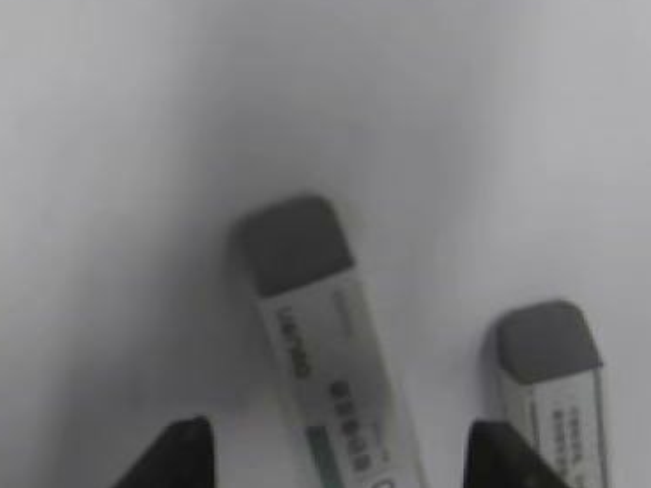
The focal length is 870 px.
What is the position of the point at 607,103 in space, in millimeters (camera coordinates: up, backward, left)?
(23, -142, -46)

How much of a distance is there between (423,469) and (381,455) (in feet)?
0.050

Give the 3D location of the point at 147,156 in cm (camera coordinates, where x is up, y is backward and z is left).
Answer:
(1.3, -12.9, 2.6)

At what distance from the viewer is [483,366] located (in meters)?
0.153

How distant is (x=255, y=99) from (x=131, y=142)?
19 mm

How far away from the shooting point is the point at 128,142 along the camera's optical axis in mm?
128

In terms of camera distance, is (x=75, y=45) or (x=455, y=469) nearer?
(x=75, y=45)

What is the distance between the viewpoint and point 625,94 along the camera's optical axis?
0.142 meters

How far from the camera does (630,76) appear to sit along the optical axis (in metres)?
0.142

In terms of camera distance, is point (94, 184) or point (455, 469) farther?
point (455, 469)

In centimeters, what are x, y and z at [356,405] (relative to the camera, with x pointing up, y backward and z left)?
(-2.6, -14.0, -0.5)

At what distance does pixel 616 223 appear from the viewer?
15.0cm

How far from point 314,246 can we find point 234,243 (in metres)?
0.013

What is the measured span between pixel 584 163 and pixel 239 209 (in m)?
0.058

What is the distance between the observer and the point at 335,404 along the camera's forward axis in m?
0.139

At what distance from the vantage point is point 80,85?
0.124 metres

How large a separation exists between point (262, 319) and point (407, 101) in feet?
0.133

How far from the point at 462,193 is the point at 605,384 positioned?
1.89 inches

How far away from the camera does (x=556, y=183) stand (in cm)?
14.5

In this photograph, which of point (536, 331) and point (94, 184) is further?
point (536, 331)

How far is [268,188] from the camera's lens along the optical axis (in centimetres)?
13.5
